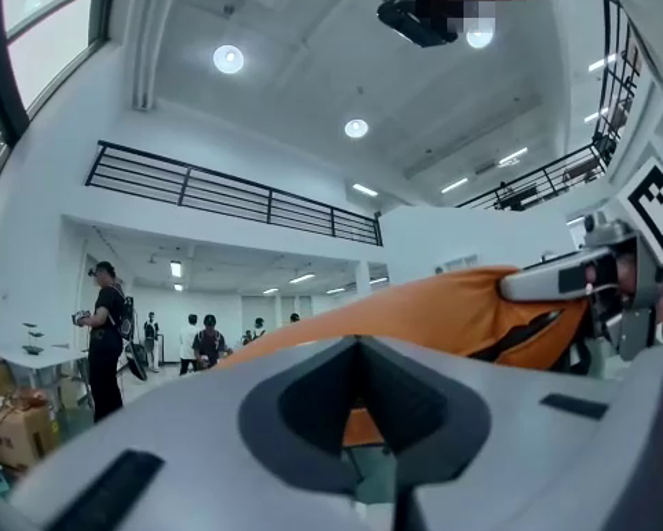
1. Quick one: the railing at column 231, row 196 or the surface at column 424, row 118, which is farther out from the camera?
The surface at column 424, row 118
